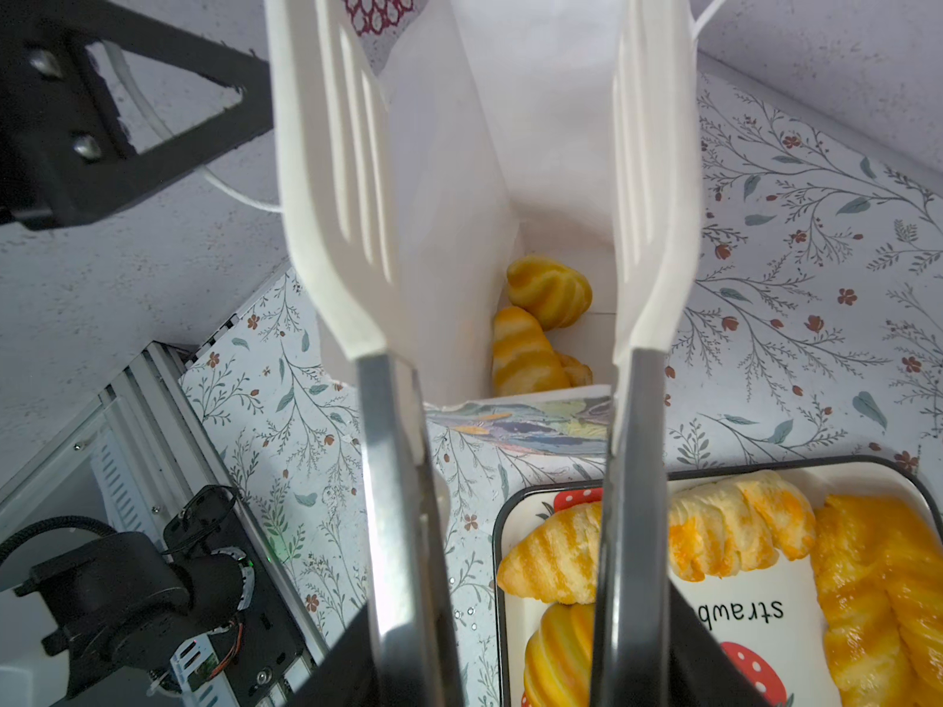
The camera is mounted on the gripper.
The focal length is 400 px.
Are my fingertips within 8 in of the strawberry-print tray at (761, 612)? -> Nope.
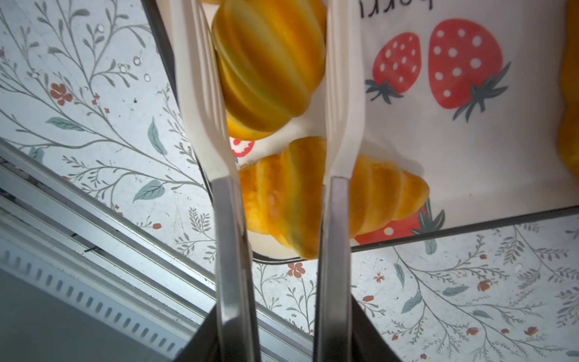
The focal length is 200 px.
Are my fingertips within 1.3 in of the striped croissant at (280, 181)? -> Nope.
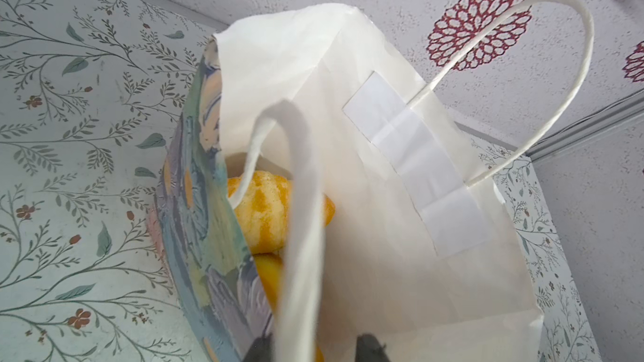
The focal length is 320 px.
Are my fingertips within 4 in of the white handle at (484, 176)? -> Nope.
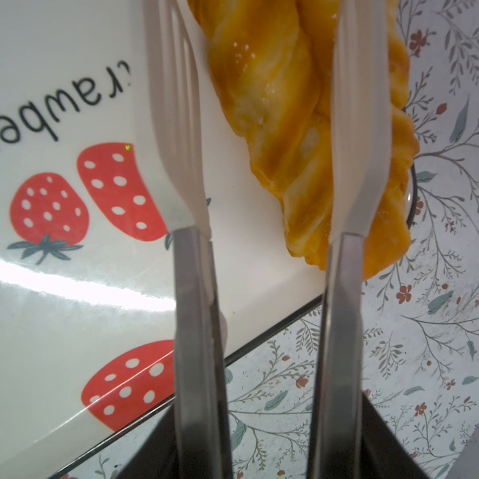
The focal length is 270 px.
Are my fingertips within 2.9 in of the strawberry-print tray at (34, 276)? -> Nope.
